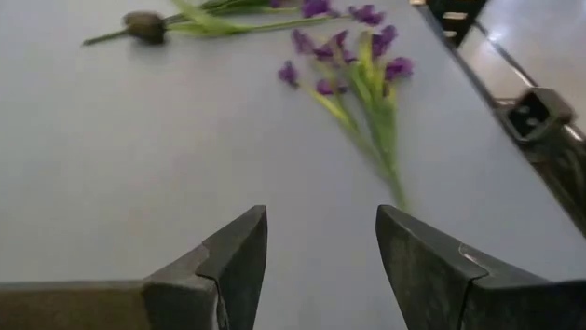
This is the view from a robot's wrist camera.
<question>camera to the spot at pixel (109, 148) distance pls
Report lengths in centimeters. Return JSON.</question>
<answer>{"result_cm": 27.1}</answer>
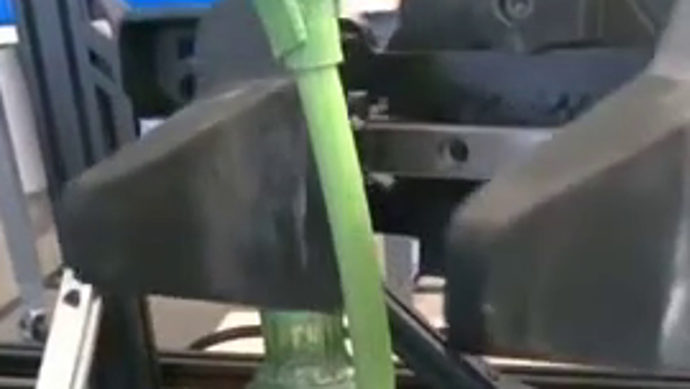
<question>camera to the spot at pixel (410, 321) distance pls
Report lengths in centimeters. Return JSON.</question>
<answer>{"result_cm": 43.0}</answer>
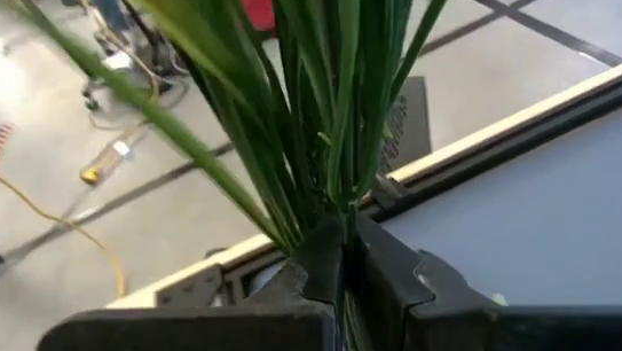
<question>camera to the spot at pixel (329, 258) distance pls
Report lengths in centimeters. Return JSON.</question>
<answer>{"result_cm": 7.6}</answer>
